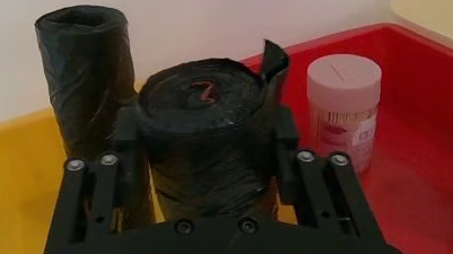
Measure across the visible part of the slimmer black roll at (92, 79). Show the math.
True span ≈ 4.8 cm
Edge pixels: (47, 88), (134, 72)
Span in the image = √((134 - 47)² + (88 - 72)²) = 88 px
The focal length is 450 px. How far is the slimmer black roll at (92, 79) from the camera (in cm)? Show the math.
Depth = focal length × true span / span in the image = 450 × 4.8 / 88 = 24.5 cm
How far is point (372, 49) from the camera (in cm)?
42.4
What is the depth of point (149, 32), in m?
0.399
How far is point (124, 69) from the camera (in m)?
0.243
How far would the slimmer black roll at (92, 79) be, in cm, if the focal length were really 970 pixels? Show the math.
Depth = focal length × true span / span in the image = 970 × 4.8 / 88 = 52.9 cm
